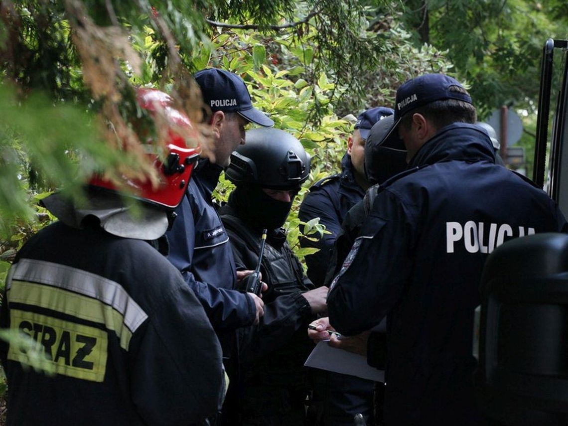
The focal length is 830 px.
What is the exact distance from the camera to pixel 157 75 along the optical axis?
9.07ft

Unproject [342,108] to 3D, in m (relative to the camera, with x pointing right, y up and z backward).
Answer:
(0.55, 0.99, -7.84)

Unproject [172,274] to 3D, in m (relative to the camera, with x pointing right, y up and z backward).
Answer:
(-0.34, -0.19, -2.53)

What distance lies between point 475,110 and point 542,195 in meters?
0.56

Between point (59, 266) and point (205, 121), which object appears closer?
point (59, 266)

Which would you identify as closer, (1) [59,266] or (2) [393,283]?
(1) [59,266]

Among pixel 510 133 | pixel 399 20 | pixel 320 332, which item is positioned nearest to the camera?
pixel 320 332

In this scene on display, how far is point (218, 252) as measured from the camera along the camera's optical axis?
3414 mm

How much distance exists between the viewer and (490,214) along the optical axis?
9.94 feet

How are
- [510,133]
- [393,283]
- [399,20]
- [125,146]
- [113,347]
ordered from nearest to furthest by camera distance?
[125,146]
[113,347]
[393,283]
[399,20]
[510,133]

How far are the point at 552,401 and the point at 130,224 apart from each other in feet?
4.45

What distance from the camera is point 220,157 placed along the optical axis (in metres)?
3.61

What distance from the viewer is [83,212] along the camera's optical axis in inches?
97.9

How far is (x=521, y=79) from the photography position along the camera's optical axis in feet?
54.4

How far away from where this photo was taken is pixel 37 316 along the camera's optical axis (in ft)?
8.32

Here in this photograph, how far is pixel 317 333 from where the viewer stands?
369 centimetres

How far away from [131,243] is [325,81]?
2.71 meters

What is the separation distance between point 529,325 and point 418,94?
1830mm

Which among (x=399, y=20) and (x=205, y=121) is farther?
(x=399, y=20)

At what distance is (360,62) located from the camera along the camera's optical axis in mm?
4004

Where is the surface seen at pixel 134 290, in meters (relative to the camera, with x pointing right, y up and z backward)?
(-0.45, -0.23, -2.47)

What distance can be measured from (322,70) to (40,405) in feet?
8.40

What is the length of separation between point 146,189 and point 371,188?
1719mm
